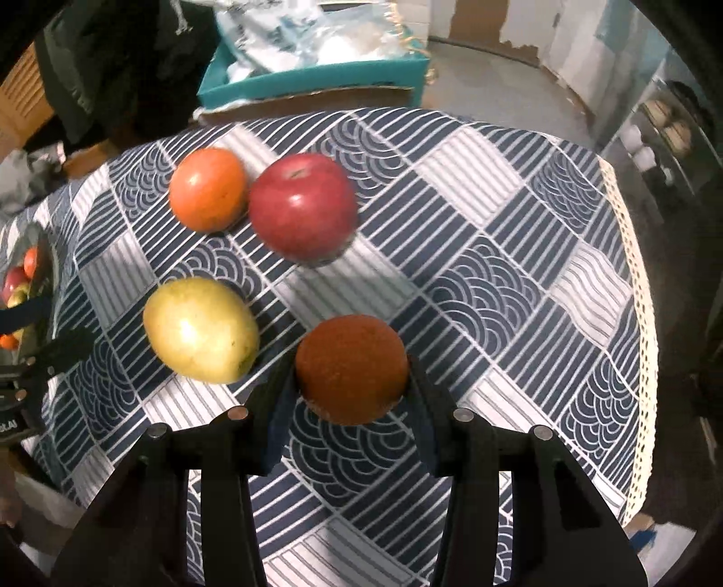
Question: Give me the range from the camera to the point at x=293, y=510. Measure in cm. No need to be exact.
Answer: 14

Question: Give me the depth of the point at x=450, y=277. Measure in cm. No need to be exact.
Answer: 19

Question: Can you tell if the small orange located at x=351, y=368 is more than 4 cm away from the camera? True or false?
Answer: true

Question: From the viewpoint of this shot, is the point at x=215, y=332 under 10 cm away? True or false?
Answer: false

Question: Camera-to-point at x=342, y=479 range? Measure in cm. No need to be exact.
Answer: 15

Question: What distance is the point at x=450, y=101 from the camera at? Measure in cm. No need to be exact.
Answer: 77

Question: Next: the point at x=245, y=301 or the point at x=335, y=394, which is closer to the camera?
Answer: point at x=335, y=394

